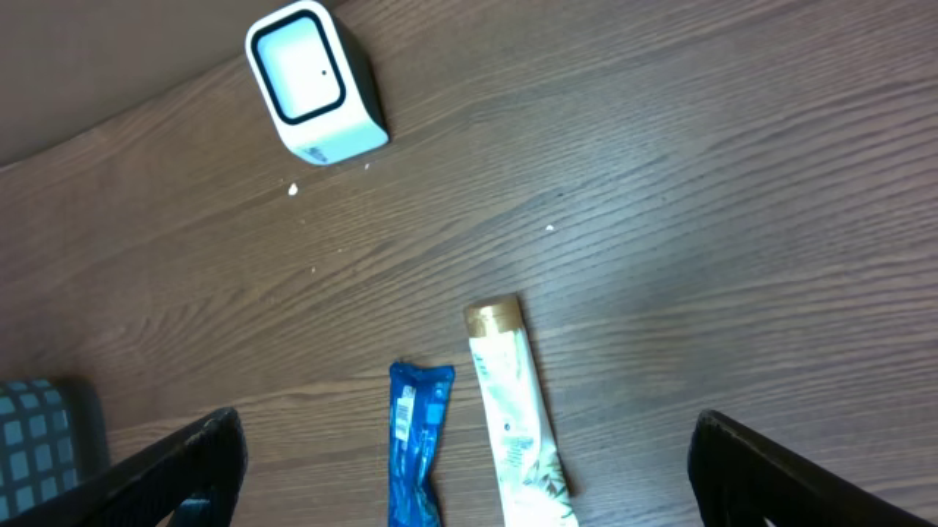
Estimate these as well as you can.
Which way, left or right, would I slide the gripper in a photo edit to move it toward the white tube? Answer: Right
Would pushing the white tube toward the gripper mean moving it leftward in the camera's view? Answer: Yes
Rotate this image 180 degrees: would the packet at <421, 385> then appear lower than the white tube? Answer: Yes
